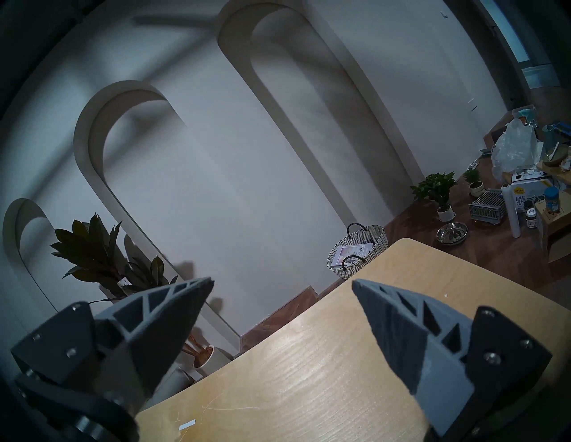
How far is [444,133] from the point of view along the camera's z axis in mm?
1649

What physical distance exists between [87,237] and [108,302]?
0.793 meters

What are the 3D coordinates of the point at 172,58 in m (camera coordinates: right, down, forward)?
(-0.752, -1.104, 1.298)

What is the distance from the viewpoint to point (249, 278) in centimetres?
179.6

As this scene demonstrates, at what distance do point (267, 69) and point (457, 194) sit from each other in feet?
5.883

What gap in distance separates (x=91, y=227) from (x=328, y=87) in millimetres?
1962

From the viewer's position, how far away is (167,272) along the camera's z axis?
160.9cm

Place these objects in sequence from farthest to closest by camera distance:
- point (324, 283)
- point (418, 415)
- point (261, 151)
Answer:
point (324, 283), point (261, 151), point (418, 415)

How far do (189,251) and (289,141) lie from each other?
3.881ft

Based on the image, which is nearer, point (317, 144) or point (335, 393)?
point (335, 393)

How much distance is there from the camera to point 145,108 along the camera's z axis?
1486 millimetres

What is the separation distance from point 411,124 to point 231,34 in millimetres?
1586

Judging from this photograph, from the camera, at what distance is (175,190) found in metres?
1.611

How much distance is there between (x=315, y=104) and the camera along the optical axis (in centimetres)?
167.1

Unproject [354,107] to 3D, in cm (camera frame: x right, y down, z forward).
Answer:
(60.0, -93.4, 171.5)

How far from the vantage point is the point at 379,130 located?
177.0cm

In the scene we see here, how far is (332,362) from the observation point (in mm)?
282

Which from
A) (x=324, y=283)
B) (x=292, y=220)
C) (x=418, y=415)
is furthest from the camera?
(x=324, y=283)

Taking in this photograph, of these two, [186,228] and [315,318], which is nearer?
[315,318]

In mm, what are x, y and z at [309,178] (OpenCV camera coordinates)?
(197, -296, 1564)

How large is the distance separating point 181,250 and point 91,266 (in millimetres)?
640

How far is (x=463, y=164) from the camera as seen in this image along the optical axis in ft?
5.653

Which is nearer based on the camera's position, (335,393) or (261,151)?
(335,393)
